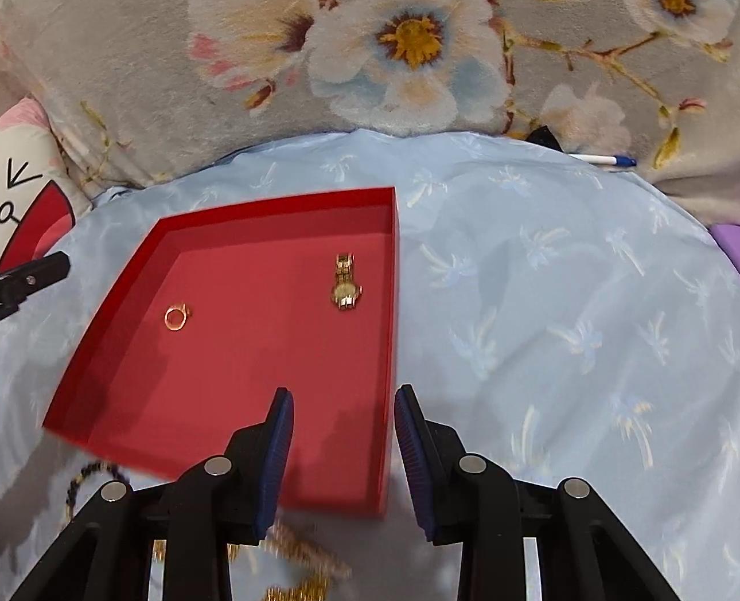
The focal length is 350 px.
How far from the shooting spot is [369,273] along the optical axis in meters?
0.287

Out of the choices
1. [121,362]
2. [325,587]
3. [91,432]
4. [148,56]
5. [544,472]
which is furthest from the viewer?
[148,56]

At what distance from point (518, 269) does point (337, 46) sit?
11.66 inches

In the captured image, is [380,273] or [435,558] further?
[380,273]

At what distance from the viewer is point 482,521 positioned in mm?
59

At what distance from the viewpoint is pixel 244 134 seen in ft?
1.408

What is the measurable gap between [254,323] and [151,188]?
0.386 m

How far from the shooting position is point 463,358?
0.230 meters

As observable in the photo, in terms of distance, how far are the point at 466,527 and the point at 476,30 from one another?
0.396 meters

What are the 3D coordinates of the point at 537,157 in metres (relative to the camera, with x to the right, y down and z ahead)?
(0.189, -0.160, 0.343)

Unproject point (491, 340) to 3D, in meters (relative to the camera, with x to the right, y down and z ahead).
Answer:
(0.084, 0.027, 0.235)

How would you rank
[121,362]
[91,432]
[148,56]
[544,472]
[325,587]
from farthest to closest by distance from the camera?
[148,56], [121,362], [91,432], [544,472], [325,587]

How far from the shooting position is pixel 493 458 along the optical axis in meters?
0.181

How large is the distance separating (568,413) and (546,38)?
0.351 metres

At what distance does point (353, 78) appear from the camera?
0.349m

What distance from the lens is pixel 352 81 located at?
35.3 cm

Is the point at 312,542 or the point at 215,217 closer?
the point at 312,542

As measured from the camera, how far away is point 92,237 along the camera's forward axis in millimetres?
394

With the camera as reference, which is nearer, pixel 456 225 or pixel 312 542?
pixel 312 542

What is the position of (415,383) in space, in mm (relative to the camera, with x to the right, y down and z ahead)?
(29, 53, 222)

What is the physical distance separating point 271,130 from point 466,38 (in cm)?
27.4

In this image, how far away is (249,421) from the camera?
8.39 inches

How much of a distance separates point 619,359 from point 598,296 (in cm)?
5.5
